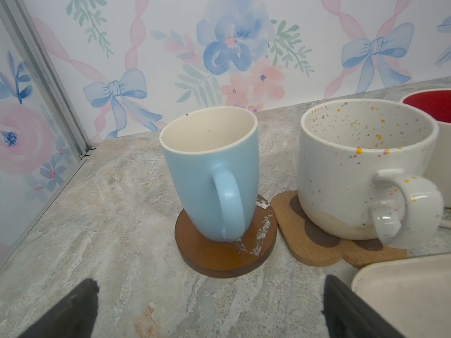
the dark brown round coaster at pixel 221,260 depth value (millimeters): 204
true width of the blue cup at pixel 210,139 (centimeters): 7
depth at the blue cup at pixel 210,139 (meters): 0.23
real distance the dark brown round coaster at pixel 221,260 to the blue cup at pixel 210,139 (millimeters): 110
